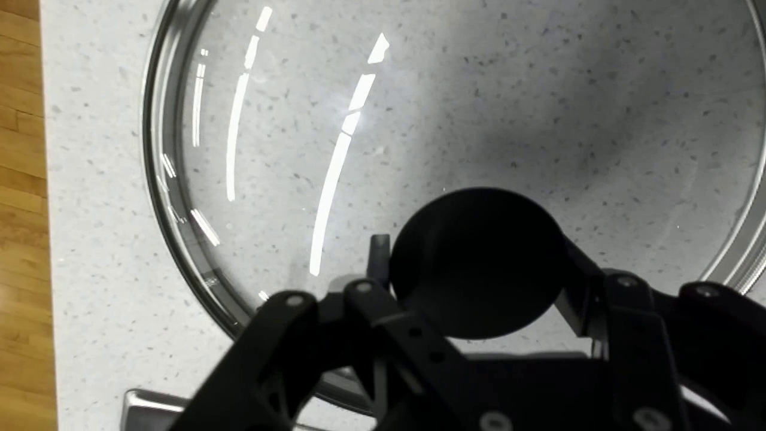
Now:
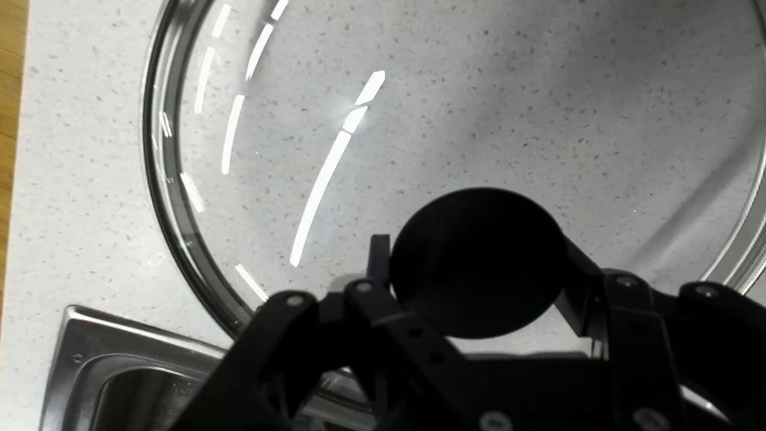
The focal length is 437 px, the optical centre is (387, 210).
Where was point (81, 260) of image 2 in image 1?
[135, 335]
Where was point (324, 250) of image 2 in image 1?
hidden
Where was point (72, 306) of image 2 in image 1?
[132, 391]
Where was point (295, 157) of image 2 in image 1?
[382, 173]
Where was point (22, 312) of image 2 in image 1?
[78, 402]
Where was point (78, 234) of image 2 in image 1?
[128, 304]
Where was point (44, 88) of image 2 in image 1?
[70, 130]
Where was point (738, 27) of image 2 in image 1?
out of view
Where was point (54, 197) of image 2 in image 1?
[97, 264]
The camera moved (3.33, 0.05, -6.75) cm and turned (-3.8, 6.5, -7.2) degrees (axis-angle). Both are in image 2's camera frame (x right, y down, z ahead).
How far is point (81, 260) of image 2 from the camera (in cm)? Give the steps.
In image 1: (135, 335)
Lens distortion: small
With the camera's turn undone = (135, 335) rotated by (3.8, -6.5, 7.2) degrees = (55, 275)
Shift in x = 55 - 81 = -26 px
Pixels from centre = 55 - 387 = -332 px
Depth = (focal length · move right - pixels from centre · move ahead) / shift = (437 · 3.33 - (-332) · (-6.75)) / (-26) = (1455.21 - 2241) / (-26) = -785.79 / (-26) = 30.2 cm
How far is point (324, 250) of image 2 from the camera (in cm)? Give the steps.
In image 1: hidden, so can't triangulate
Depth ≈ 29.9 cm
